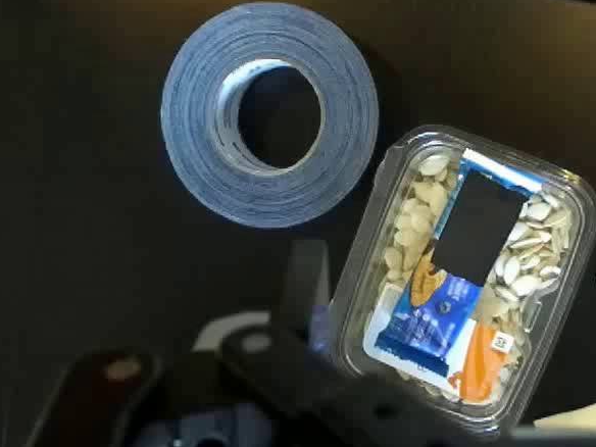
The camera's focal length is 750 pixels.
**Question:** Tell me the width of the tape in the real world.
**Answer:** 0.15 m

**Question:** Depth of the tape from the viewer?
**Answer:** 0.51 m

